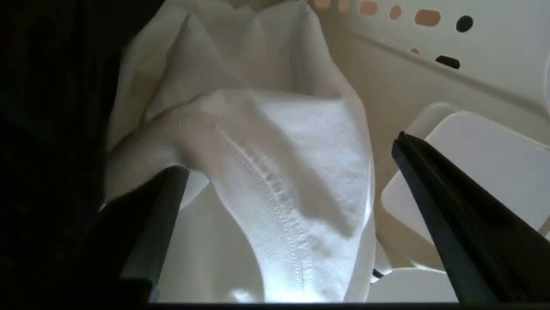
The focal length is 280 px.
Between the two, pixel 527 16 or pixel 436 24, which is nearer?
pixel 527 16

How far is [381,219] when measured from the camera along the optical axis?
22.6 cm

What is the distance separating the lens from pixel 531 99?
217 mm

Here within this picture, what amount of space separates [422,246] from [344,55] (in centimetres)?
21.0

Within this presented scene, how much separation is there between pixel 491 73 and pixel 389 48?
0.302 ft

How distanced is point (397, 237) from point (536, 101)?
0.491 ft

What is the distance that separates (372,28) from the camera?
11.70 inches

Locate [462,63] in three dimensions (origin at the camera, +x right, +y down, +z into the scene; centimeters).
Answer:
(16.6, -8.1, 24.6)

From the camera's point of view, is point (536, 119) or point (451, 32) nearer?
point (536, 119)

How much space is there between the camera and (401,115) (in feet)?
0.881

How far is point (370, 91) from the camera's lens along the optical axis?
0.287 meters

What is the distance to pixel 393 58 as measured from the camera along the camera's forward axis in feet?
0.925

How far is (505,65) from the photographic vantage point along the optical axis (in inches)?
8.93

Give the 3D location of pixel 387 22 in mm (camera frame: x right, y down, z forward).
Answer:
(116, -136, 288)

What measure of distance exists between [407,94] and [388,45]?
0.058 meters

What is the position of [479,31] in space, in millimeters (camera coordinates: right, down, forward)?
(175, -105, 237)

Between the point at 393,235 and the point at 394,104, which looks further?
the point at 394,104

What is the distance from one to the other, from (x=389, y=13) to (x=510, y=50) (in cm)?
11.3

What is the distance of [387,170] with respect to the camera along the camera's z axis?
0.827 feet

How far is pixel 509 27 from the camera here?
0.224 m

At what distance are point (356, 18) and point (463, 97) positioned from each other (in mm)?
141
